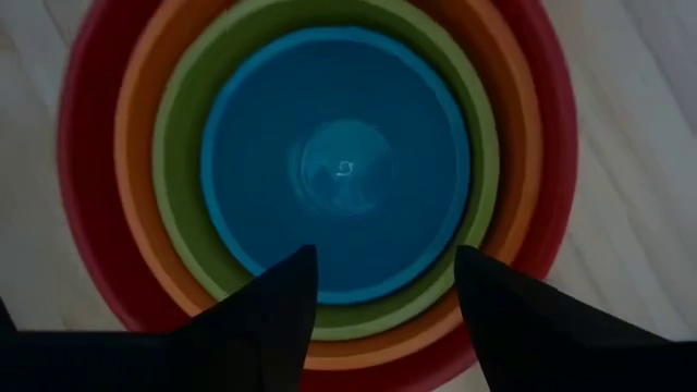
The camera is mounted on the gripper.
**Question:** Please verify whether the lens is less than 20 inches from the surface at (278, 72). Answer yes or no.
**Answer:** Yes.

**Question:** Relative to the camera, is the orange bowl at (137, 142) farther off than the blue bowl at (338, 163)? Answer yes or no.
**Answer:** No.

**Question:** Which of these two is further from the camera: the yellow-green bowl at (176, 131), the surface at (25, 212)?
**Answer:** The surface at (25, 212).

